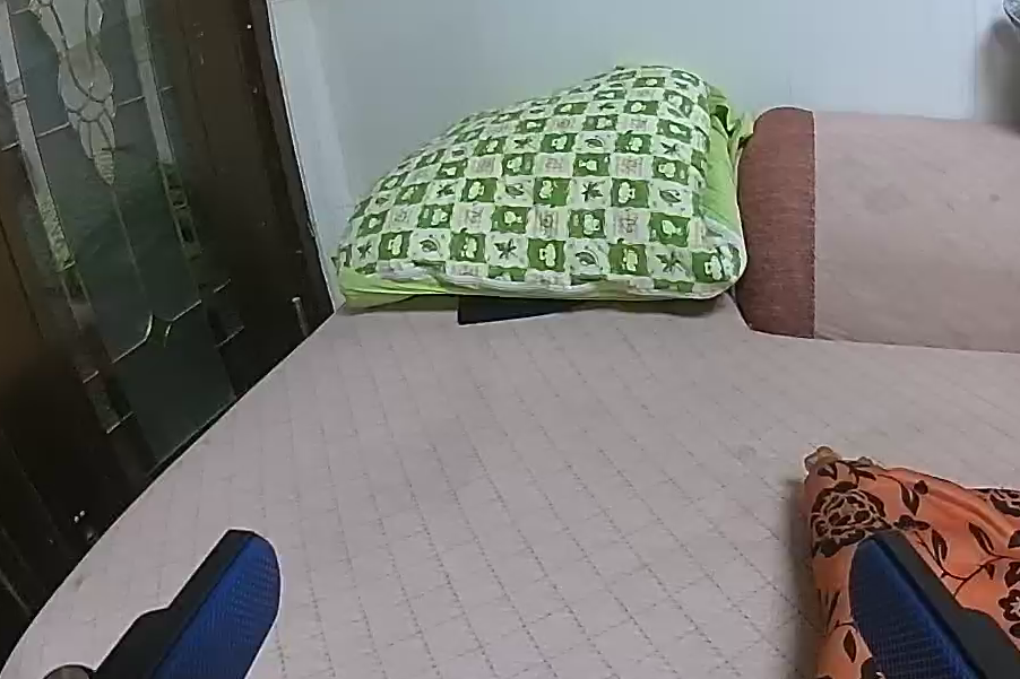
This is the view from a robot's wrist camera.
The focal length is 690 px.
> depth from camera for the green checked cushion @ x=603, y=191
79.3 cm.
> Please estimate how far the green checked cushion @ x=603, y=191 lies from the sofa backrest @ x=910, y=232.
36.8 cm.
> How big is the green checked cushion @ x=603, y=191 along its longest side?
48.2 cm.
